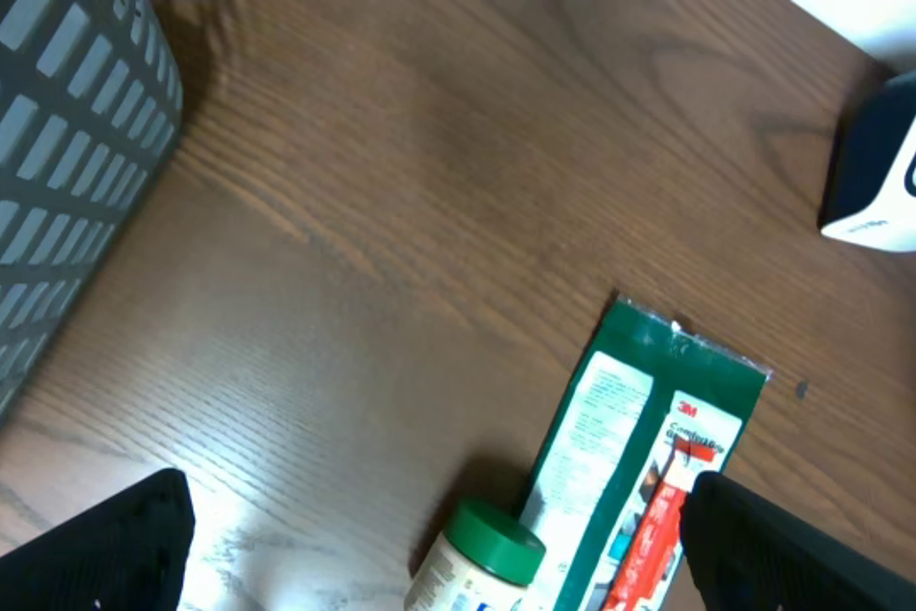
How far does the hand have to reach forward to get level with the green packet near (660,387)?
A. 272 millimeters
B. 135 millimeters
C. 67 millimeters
A

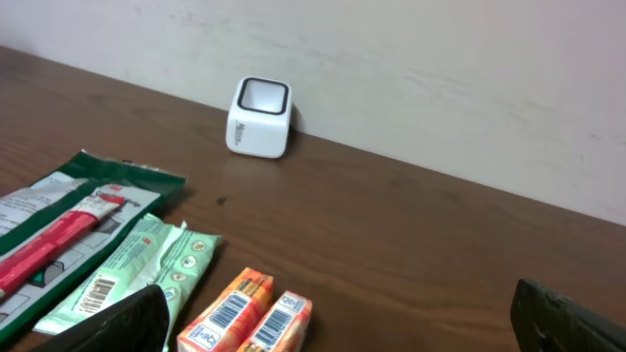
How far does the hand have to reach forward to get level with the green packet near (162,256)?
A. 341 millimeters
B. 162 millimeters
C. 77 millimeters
B

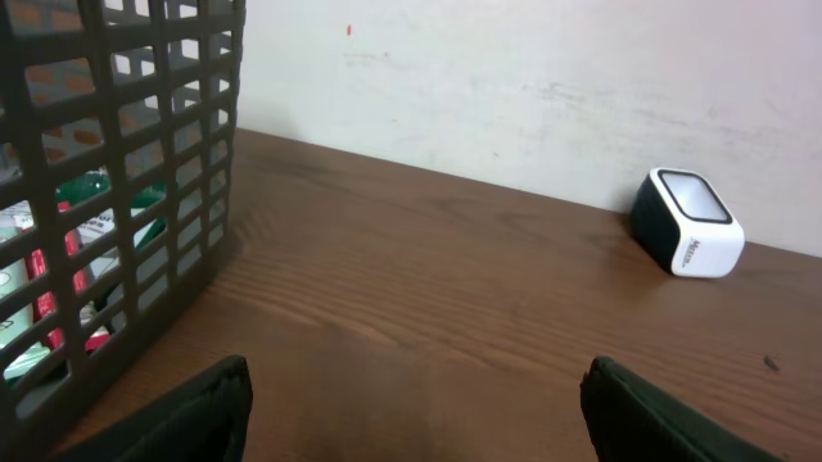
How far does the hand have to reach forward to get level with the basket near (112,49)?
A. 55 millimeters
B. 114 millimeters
B

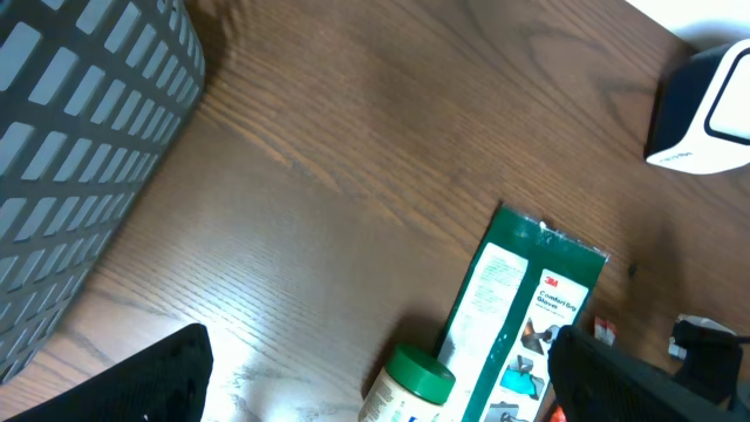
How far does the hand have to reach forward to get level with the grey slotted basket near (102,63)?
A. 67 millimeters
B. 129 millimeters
B

